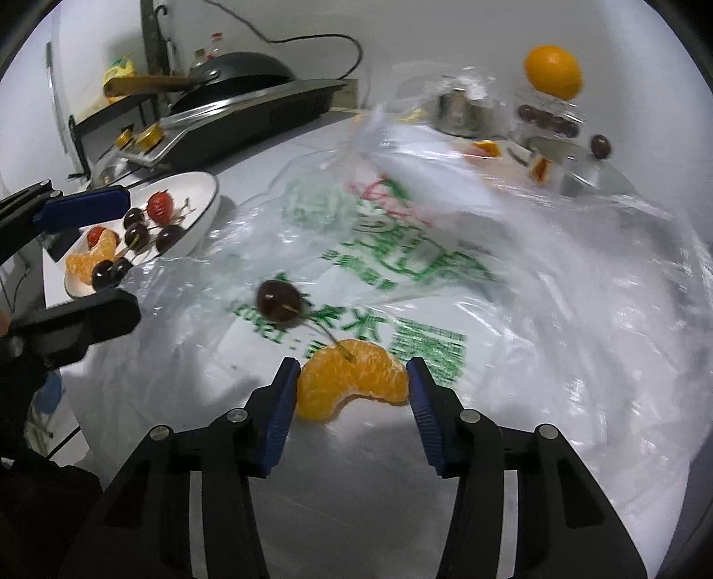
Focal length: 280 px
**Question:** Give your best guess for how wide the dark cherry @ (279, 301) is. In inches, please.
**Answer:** 1.1 inches or so.

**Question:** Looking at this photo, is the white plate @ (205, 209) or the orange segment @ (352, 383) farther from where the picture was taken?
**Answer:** Looks like the white plate.

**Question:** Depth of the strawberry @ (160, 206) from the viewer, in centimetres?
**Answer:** Estimated at 21.0 centimetres.

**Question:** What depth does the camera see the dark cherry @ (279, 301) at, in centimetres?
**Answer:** 14.5 centimetres.

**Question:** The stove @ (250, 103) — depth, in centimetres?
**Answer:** 29.4 centimetres or so.

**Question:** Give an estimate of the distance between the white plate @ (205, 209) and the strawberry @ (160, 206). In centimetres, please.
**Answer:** 7.9 centimetres or so.

